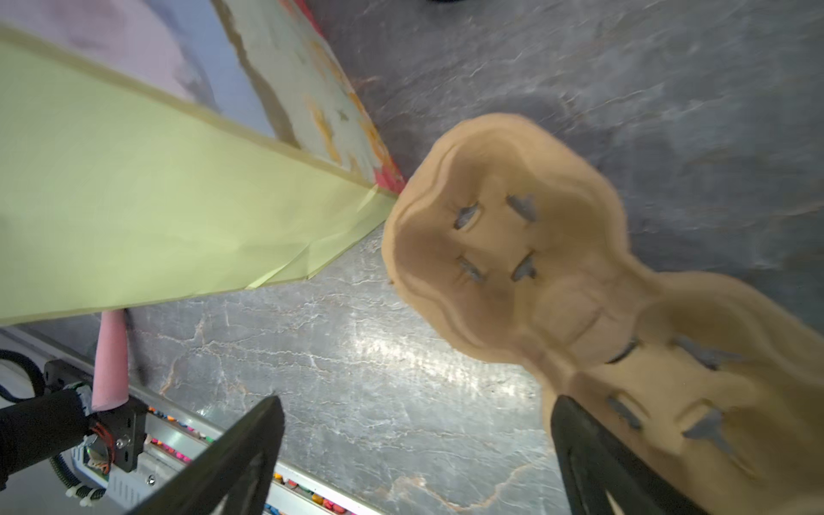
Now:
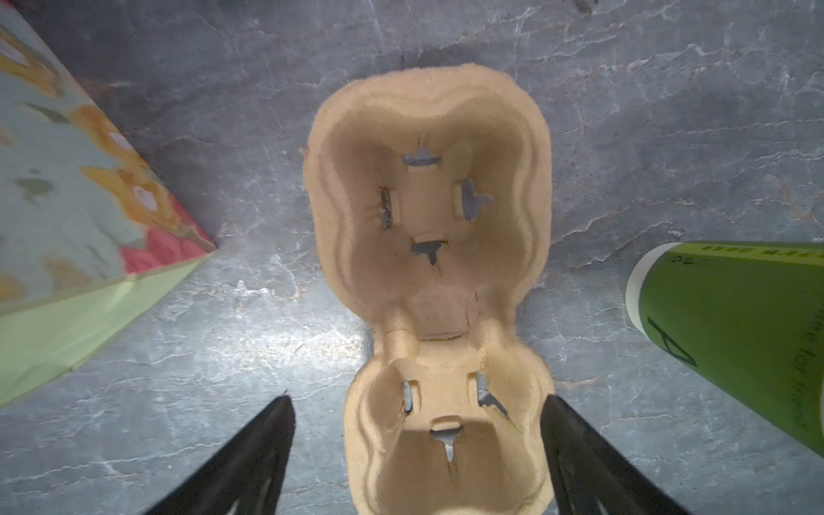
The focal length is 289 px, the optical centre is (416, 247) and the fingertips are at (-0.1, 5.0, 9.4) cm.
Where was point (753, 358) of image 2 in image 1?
out of view
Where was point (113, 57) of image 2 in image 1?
[371, 61]
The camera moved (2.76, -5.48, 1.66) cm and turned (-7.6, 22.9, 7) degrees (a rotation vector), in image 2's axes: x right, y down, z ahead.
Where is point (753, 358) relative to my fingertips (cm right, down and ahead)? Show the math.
Match in image 1: out of view, so can't triangulate
Depth ~ 11.3 cm
Right of the camera ~ 13.2 cm
Down from the camera ~ 4.1 cm
Offset = (right, down, depth) - fingertips = (13.2, 4.1, 11.3) - (-0.1, 5.0, 9.4) = (13.3, -0.9, 1.9) cm
Between the fingers? no
